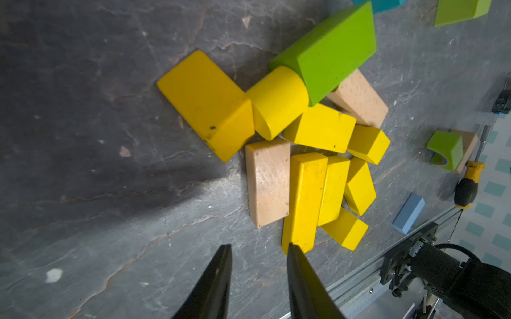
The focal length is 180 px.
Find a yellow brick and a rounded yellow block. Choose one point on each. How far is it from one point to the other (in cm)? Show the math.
Yellow brick: at (205, 95), depth ≈ 8.6 cm
Rounded yellow block: at (279, 95), depth ≈ 9.6 cm
Difference in the image plane ≈ 3.7 cm
Depth difference = 9.6 - 8.6 = 1.0 cm
Distance = √(difference in the image plane² + depth difference²) = √(3.7² + 1.0²) = 3.8 cm
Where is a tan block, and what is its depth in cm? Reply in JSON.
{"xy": [355, 96], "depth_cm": 14.1}
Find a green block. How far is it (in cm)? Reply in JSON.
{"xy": [338, 45], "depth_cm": 9.9}
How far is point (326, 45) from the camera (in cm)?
9.6
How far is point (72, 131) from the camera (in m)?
0.08
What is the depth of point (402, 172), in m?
0.25
